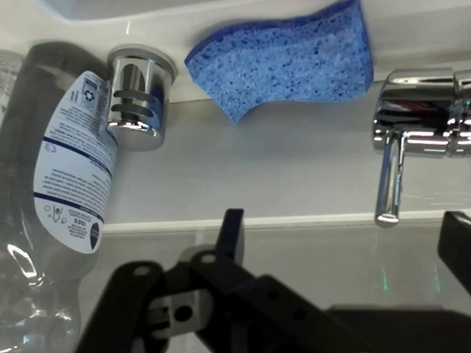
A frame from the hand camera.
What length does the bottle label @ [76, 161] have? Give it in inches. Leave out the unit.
4.4
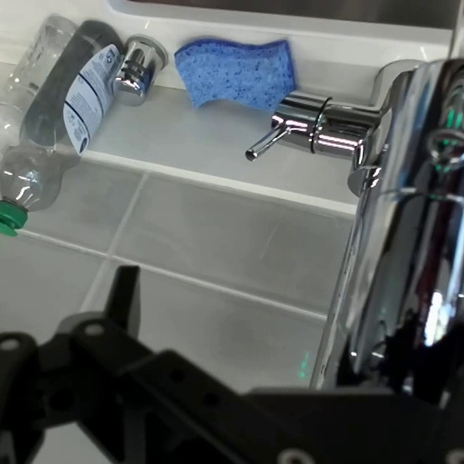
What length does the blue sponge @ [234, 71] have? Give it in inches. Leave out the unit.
4.3
